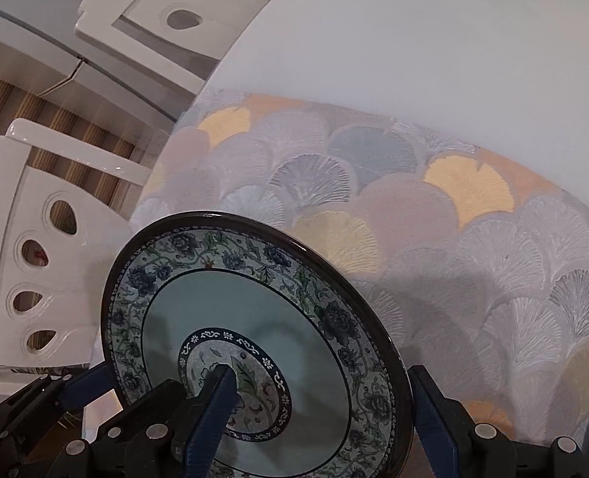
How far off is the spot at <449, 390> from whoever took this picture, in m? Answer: 0.136m
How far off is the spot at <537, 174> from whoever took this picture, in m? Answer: 0.144m
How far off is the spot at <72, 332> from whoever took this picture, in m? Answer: 0.315m
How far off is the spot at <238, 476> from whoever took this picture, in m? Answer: 0.120m
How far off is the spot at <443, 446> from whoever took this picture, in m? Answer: 0.063m
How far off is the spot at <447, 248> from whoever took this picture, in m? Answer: 0.156m
